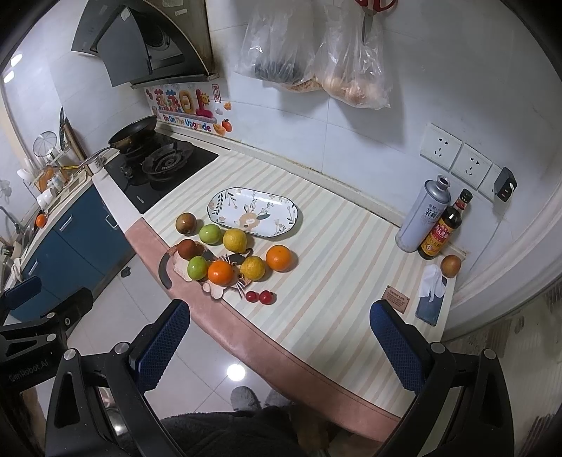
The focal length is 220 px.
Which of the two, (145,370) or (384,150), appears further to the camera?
(384,150)

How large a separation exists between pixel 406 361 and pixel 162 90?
1.36 m

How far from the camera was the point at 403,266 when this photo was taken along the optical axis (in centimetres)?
53.8

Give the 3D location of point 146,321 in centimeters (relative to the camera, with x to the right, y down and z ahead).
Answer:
(-90.9, 55.8, 120.8)

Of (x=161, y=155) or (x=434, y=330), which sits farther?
(x=161, y=155)

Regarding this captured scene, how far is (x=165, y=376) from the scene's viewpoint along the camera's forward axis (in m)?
1.00

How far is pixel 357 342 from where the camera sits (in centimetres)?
43.2

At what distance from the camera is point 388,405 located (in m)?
0.34

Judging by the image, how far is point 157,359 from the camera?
7.5cm

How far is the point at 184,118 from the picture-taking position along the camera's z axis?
0.93m

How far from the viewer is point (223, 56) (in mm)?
529

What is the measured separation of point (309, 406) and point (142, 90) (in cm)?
172.5

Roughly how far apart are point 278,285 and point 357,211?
1.139 feet

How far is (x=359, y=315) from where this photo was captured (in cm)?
47.0

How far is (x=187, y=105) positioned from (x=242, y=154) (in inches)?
16.42

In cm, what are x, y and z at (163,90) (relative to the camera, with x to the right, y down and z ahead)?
(-63.8, -81.4, 85.5)

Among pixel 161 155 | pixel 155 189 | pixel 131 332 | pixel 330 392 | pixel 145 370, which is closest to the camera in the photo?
pixel 145 370
